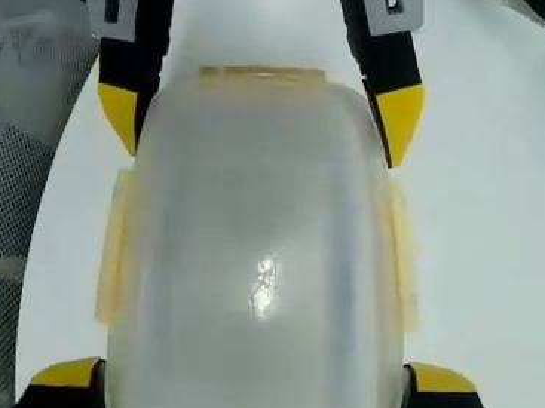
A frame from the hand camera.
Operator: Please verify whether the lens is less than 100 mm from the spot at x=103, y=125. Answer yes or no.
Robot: No
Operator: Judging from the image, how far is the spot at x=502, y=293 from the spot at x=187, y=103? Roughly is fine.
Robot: 248 mm
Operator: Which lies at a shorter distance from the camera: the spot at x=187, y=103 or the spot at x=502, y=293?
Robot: The spot at x=187, y=103
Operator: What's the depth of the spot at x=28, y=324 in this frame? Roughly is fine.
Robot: 151 mm
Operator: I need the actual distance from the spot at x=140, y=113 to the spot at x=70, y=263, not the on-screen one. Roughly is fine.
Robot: 115 mm
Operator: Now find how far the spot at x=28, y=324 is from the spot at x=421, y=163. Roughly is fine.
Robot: 306 mm
